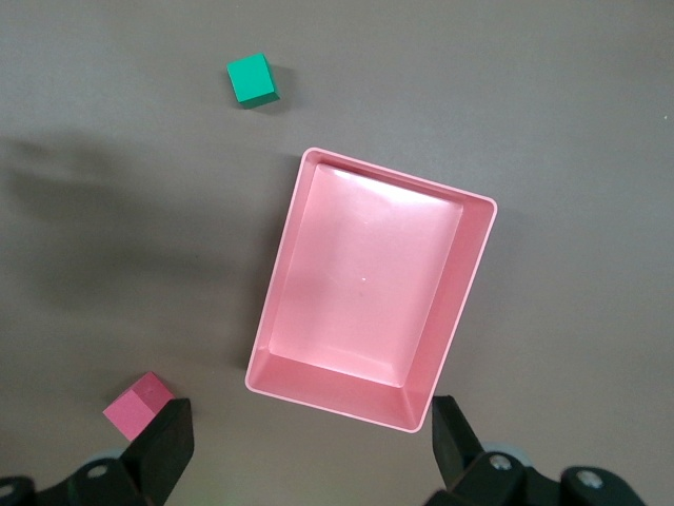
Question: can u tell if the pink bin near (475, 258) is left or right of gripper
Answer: right

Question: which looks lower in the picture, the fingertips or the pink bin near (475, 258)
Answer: the fingertips

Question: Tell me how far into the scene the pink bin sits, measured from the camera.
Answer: approx. 49.9 cm

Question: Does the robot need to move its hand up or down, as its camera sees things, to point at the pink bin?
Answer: up

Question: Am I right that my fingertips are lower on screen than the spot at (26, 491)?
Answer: no

